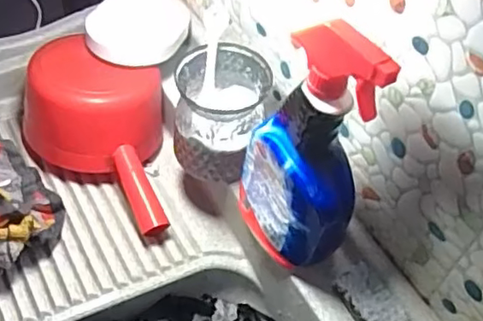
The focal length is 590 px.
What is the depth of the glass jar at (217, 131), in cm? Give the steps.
Endpoints: (225, 42), (225, 183)
Physical span ≈ 16.0 cm
Apparent span = 183 - 42 = 141 px
Depth = focal length × physical span / apparent span = 590 × 16.0 / 141 = 67.0 cm
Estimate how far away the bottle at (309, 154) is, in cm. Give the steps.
Endpoints: (350, 25), (273, 260)
Physical span ≈ 22.6 cm
Apparent span = √((350 - 273)² + (260 - 25)²) = 247 px
Depth = focal length × physical span / apparent span = 590 × 22.6 / 247 = 54.0 cm
